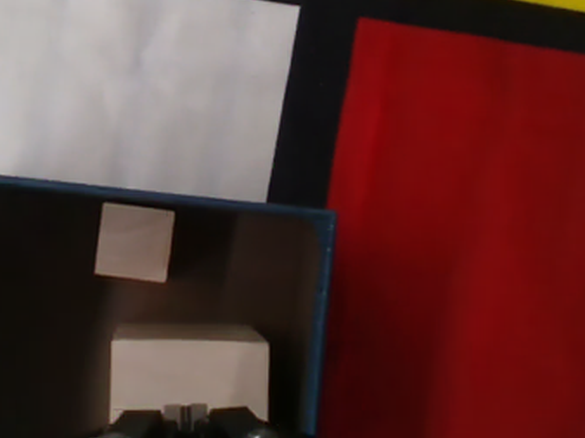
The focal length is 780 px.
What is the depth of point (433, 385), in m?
0.35
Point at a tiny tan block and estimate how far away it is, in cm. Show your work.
Location: (135, 227)
Edges: (100, 238), (170, 247)
Span in pixels = √((170 − 100)² + (247 − 238)²) = 71 px
Real span ≈ 2.9 cm
Distance from the camera = focal length × real span ÷ span in pixels = 780 × 2.9 ÷ 71 = 31.9 cm
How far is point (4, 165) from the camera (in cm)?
34.9
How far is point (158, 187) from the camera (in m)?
0.35
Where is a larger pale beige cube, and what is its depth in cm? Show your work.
Location: (182, 364)
Edges: (111, 372), (267, 372)
Span in pixels = 267 − 111 = 156 px
Real span ≈ 5.7 cm
Distance from the camera = focal length × real span ÷ span in pixels = 780 × 5.7 ÷ 156 = 28.5 cm
